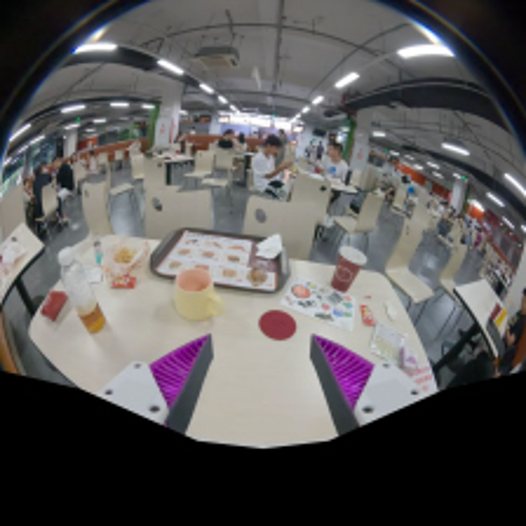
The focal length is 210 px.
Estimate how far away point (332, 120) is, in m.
6.217
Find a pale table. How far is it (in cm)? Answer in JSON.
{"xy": [247, 388], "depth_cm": 33.2}
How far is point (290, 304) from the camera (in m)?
0.541
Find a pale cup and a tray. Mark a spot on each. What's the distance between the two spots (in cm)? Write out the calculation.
Pale cup: pixel (196, 294), depth: about 40.2 cm
Tray: pixel (217, 259), depth: about 64.4 cm
Difference across the image: about 7.6 cm
Depth difference = 64.4 - 40.2 = 24.2 cm
Straight-line distance = sqrt(difference across the image^2 + depth difference^2) = sqrt(7.6^2 + 24.2^2) = 25.4 cm
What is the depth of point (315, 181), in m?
1.753
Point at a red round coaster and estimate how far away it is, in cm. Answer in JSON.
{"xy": [278, 325], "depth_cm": 47.3}
